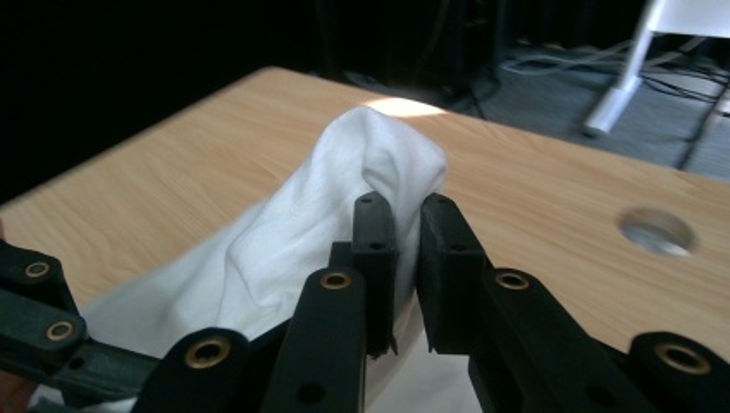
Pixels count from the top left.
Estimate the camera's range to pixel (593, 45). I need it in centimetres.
I'd say 182.2 centimetres.

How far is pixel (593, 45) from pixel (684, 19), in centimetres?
About 48.5 centimetres.

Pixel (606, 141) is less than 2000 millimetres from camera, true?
yes

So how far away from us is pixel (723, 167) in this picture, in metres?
Its depth is about 1.161 metres.

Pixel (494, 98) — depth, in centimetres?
The depth is 167.3 centimetres.

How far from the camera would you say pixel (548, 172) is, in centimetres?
It's about 34.5 centimetres away.

